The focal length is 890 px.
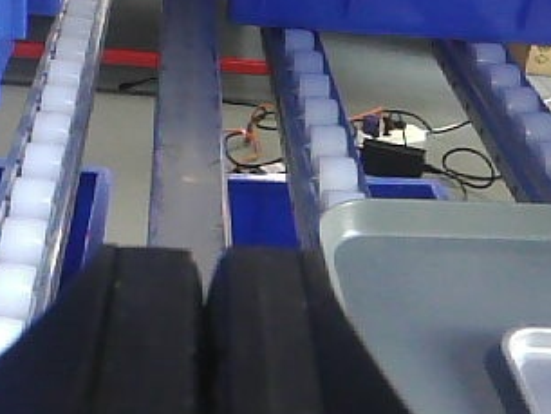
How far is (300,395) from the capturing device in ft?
0.28

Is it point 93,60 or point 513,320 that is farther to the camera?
point 93,60

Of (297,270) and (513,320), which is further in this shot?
(513,320)

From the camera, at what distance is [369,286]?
1.388ft

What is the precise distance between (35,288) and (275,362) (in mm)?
346

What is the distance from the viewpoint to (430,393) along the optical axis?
36.8 centimetres

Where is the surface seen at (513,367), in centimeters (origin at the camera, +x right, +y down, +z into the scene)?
(9.4, 6.3, 37.8)

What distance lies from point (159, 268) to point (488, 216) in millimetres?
386

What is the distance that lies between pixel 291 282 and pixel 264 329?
0.01 m

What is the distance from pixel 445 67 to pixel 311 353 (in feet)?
2.15

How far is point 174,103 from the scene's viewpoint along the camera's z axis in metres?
0.49

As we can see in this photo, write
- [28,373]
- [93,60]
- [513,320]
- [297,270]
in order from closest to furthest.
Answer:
[28,373], [297,270], [513,320], [93,60]

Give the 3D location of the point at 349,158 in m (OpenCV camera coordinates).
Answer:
(0.042, -0.028, 0.521)

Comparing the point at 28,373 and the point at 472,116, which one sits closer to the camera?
the point at 28,373

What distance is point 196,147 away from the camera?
1.522ft

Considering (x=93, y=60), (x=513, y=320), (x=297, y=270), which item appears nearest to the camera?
(x=297, y=270)

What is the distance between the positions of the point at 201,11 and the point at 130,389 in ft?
1.85

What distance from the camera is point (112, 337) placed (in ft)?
0.31

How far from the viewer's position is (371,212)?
46.2 cm

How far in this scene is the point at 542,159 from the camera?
58.3 centimetres

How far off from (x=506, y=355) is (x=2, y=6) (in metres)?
0.38

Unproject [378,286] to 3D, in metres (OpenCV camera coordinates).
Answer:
(0.047, 0.036, 0.424)

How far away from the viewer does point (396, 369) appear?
37.8 centimetres
